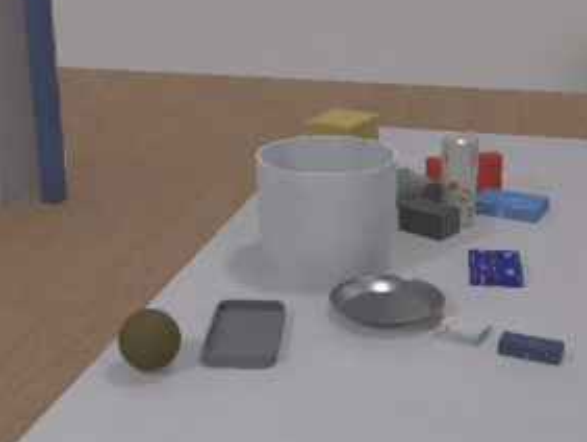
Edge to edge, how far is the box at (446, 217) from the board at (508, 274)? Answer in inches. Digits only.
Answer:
2.7
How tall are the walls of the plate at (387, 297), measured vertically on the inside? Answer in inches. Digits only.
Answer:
0.5
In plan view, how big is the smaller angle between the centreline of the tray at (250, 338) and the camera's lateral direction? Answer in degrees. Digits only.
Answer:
86
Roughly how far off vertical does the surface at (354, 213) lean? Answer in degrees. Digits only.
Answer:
2
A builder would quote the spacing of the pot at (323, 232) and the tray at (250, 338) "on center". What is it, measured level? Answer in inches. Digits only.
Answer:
9.4
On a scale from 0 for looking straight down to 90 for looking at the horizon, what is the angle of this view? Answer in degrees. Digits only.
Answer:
70
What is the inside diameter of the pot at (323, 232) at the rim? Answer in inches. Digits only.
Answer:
6.9
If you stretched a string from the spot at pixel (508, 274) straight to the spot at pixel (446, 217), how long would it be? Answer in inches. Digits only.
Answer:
6.8
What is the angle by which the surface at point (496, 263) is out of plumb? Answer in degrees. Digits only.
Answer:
90
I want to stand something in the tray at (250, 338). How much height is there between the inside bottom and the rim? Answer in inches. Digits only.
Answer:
0.5
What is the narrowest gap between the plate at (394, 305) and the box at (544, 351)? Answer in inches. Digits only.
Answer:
3.3
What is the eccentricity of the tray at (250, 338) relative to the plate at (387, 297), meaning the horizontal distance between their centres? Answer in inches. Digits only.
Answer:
7.1
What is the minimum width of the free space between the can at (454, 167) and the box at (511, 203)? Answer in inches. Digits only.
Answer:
0.9
